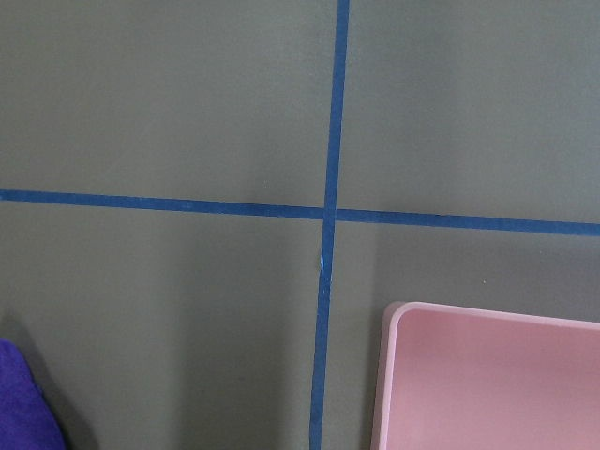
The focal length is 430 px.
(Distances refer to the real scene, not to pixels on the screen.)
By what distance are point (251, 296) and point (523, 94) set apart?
11.05 inches

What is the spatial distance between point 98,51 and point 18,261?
197mm

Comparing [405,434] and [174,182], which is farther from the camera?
[174,182]

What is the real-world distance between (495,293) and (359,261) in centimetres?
11.1

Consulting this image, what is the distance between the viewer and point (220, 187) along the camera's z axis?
0.368 m

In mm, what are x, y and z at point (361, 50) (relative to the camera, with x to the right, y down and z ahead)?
(51, -148, 369)

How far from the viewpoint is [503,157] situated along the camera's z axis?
0.355 meters

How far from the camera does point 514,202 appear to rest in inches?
13.88

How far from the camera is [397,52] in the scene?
367mm

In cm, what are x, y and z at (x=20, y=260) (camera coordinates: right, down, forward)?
(-24.4, 3.2, 37.5)

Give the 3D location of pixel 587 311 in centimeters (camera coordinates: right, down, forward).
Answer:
(22.7, 7.0, 34.3)

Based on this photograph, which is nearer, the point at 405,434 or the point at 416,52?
the point at 405,434

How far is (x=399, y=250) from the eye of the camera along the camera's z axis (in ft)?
1.166

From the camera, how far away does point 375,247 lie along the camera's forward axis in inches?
14.05

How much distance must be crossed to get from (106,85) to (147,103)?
0.135 ft

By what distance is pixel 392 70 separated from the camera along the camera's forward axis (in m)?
0.366

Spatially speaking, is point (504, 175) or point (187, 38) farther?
point (187, 38)

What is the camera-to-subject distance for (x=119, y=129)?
0.377 meters

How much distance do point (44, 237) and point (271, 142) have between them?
0.700 ft

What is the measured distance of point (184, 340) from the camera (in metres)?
0.361

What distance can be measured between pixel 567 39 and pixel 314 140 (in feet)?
0.741
